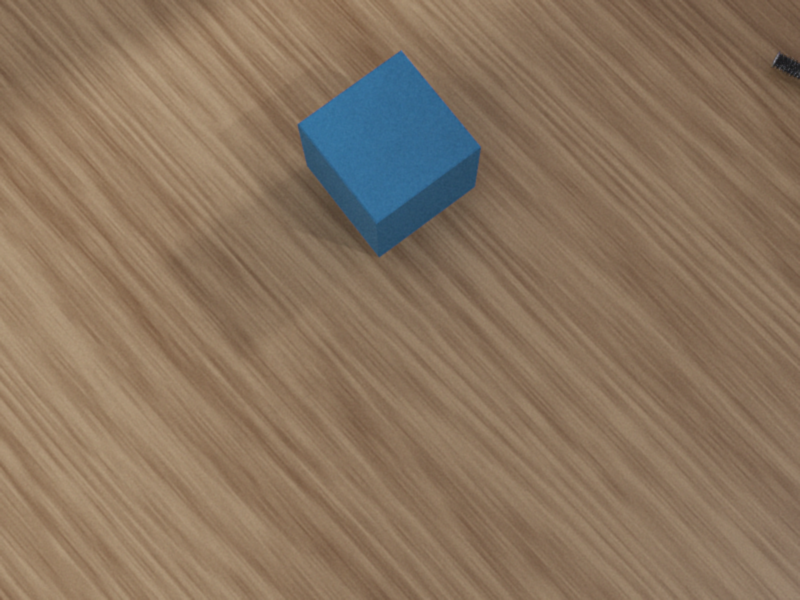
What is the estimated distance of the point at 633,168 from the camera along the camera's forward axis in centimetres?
33.7

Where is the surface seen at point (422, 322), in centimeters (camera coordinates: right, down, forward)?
(0.6, 0.6, 32.9)

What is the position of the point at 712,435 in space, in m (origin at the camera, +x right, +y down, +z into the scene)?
(0.076, 0.033, 0.322)

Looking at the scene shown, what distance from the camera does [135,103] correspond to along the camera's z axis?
0.342m

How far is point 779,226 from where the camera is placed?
334 millimetres

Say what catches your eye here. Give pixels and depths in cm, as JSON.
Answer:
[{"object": "block", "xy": [390, 153], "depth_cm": 30.7}]

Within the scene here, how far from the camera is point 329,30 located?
13.65 inches

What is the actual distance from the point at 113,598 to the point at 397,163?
12.2 cm

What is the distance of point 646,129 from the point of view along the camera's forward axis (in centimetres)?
34.0

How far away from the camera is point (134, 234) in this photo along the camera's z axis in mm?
334

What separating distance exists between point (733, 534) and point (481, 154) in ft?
0.368

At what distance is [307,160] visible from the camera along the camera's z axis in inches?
13.04

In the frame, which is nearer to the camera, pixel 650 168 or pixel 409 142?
pixel 409 142

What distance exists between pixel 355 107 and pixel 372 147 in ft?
0.035

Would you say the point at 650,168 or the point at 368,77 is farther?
the point at 650,168

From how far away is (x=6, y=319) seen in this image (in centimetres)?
33.0
